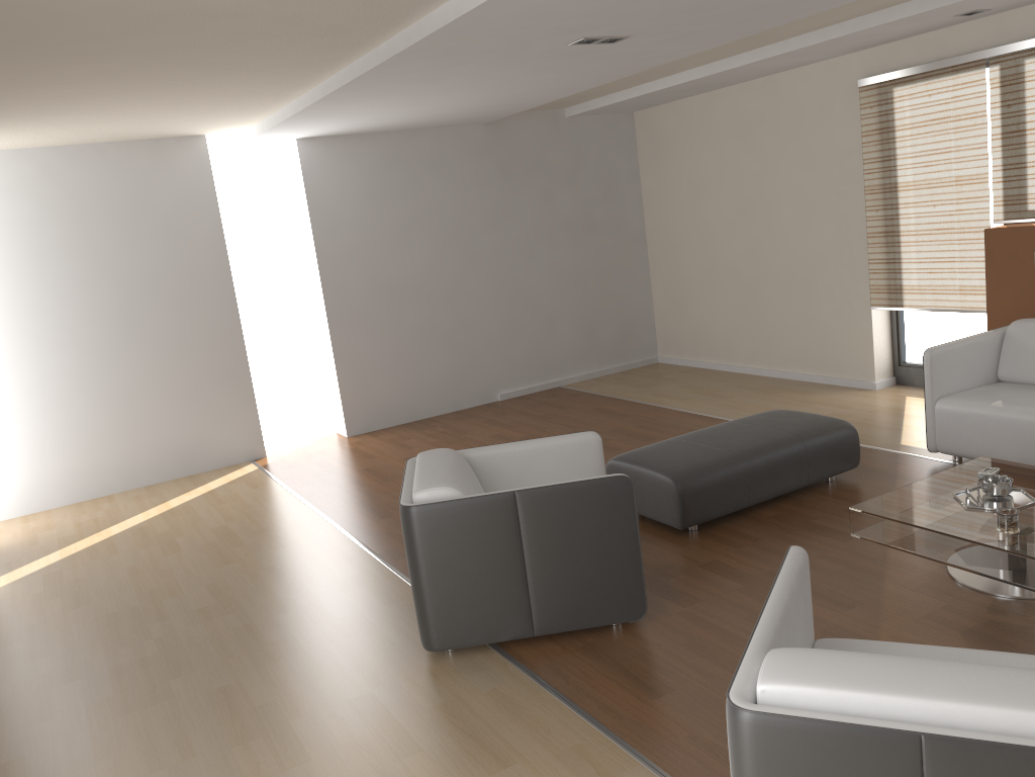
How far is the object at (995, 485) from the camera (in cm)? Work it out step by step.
Edge pixels: (980, 481), (1013, 481)
Actual size ≈ 13.4 cm
Size in pixels = 1013 − 980 = 33 px
Focal length ≈ 900 px
Depth = focal length × actual size / size in pixels = 900 × 13.4 / 33 = 365.5 cm
